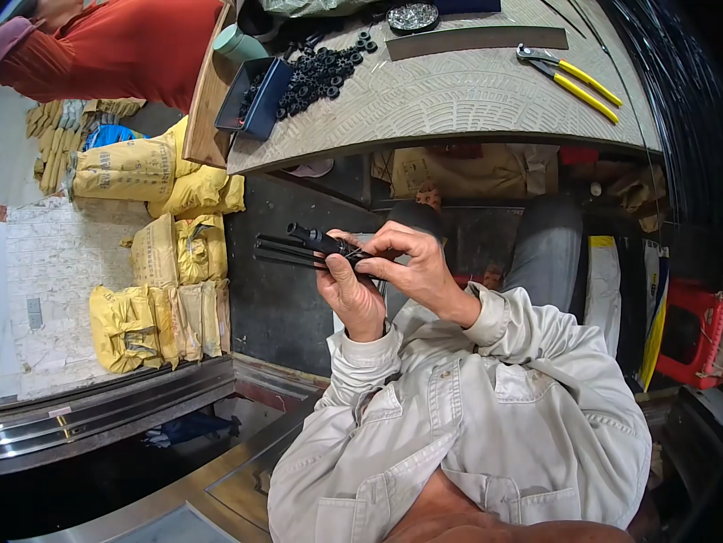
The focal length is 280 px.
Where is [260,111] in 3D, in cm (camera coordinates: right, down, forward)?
(-16.0, -26.3, 37.8)

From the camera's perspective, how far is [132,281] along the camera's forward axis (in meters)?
1.25

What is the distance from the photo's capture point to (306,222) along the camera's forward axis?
50.10 inches

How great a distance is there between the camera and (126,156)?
95.3cm

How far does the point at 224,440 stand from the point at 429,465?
7.574 ft

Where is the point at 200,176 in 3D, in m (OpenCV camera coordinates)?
(-0.822, -0.496, 1.199)

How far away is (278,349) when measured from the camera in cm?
135.4

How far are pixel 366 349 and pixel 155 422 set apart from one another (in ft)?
4.48

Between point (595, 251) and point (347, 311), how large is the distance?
941 mm

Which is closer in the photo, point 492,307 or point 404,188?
point 492,307

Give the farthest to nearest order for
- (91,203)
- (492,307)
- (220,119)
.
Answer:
(91,203)
(220,119)
(492,307)

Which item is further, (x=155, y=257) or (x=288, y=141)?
(x=155, y=257)

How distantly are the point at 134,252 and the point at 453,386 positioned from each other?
1686 millimetres

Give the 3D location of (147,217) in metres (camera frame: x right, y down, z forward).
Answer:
(-1.310, -0.341, 1.319)

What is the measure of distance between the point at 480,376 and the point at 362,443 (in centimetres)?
14.2

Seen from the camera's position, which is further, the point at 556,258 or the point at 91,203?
the point at 91,203

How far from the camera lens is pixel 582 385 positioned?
180 millimetres

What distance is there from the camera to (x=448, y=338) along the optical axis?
0.44 metres

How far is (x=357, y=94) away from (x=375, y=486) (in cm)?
46.3

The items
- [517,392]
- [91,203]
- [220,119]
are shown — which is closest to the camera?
[517,392]

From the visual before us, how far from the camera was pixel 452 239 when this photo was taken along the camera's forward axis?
1033mm

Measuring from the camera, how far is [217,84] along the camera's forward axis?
0.39 m

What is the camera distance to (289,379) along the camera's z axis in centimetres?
135.3
